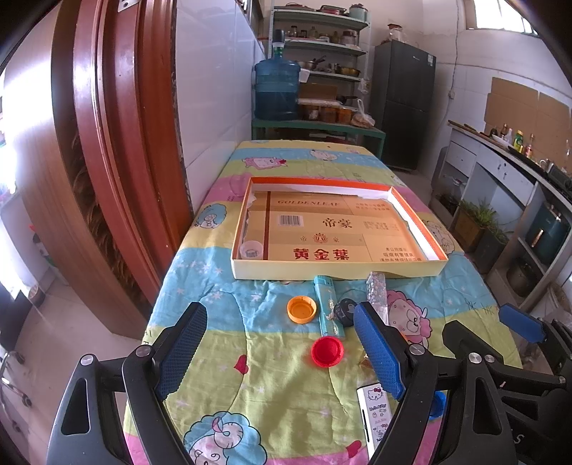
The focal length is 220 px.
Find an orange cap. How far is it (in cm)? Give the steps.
Position in the image: (300, 307)
Edge pixels: (287, 309), (316, 309)
Span in the image = 316 - 287 = 29 px
Real span: about 3.1 cm
Distance = focal length * real span / span in the image = 220 * 3.1 / 29 = 23.5 cm
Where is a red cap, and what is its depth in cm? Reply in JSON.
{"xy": [326, 351], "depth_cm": 19.1}
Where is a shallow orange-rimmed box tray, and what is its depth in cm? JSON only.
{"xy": [362, 228], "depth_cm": 34.5}
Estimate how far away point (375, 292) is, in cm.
23.1
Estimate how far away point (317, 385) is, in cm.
17.0
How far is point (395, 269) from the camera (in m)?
0.256
